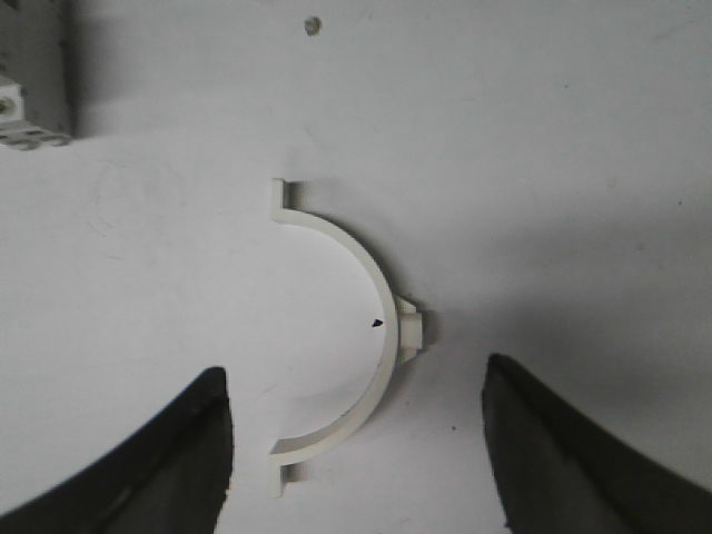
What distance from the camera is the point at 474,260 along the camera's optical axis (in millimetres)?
279

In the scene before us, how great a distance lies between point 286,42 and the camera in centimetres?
29.0

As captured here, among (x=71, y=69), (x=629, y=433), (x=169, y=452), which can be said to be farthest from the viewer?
(x=71, y=69)

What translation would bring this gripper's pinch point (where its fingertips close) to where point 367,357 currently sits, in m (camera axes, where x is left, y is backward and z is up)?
(-0.005, -0.162, -0.021)

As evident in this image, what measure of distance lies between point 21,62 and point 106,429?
0.593 ft

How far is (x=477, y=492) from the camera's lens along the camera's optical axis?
0.892ft

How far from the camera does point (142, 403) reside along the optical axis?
0.924ft

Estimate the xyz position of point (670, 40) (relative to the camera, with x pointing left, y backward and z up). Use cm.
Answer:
(-16.2, -28.2, 10.9)

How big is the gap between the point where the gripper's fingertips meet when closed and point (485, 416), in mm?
25

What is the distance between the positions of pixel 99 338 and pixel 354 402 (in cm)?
13.5

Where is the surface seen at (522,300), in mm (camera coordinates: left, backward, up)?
(-86, -277, -24)

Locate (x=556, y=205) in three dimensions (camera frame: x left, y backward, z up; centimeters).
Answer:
(-10.4, -27.9, 2.5)

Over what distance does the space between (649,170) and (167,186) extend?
0.808 feet

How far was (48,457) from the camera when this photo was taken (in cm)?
28.2

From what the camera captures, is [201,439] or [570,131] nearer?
[201,439]

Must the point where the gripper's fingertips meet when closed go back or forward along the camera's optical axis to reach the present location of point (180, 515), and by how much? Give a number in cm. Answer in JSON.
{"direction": "back", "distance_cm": 3.3}

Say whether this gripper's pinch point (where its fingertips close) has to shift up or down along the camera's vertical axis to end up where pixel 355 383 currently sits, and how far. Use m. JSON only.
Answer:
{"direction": "down", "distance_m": 0.034}

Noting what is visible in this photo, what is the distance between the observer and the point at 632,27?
28.3 centimetres

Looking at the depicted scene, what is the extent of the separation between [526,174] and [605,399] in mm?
119

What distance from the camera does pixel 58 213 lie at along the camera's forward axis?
29.0 cm

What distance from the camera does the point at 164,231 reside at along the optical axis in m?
0.287

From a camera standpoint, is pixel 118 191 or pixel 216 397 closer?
pixel 216 397

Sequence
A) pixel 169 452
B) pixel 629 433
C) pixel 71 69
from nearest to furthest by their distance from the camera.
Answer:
1. pixel 169 452
2. pixel 629 433
3. pixel 71 69

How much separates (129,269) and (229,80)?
112 millimetres

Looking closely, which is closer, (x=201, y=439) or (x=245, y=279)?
(x=201, y=439)

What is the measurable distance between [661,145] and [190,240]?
245 millimetres

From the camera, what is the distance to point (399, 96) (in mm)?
285
